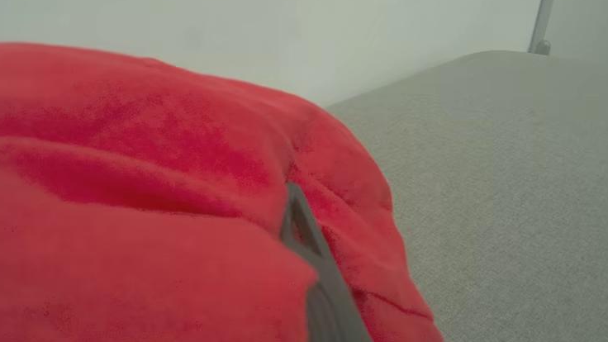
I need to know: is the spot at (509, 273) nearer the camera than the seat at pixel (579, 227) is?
yes
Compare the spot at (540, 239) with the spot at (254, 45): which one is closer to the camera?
spot at (540, 239)
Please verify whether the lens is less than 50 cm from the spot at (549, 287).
yes
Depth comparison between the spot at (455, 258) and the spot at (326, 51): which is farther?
spot at (326, 51)
